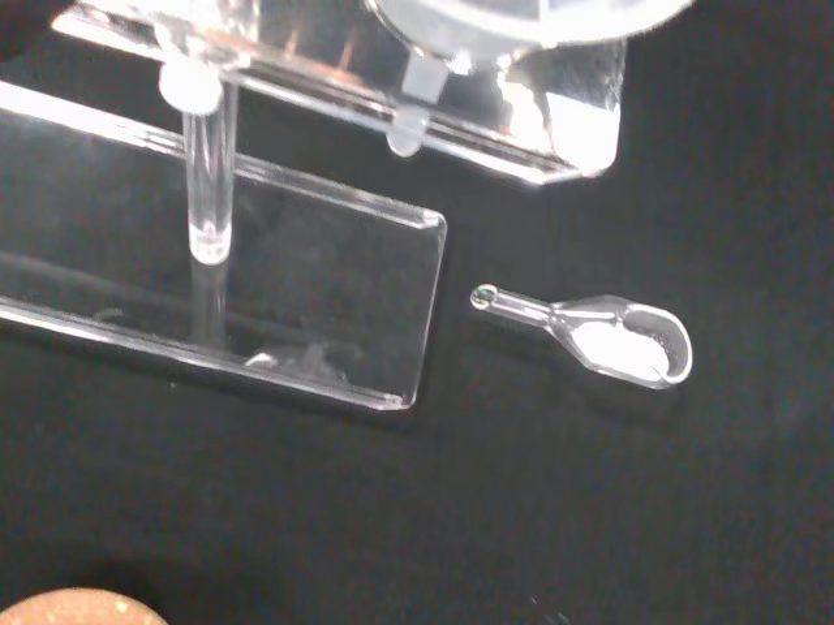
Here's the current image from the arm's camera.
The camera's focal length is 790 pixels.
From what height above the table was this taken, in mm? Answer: It's 325 millimeters up.
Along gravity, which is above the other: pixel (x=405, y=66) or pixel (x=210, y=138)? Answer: Pixel (x=405, y=66) is higher.
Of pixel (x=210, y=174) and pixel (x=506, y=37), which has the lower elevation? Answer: Pixel (x=210, y=174) is lower.
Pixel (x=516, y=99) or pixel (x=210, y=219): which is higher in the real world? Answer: Pixel (x=516, y=99) is higher.
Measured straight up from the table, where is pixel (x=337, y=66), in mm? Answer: It's 180 millimeters up.
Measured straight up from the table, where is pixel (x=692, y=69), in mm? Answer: Its height is 0 millimeters.
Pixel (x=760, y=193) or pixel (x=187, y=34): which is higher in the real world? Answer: It's pixel (x=187, y=34).
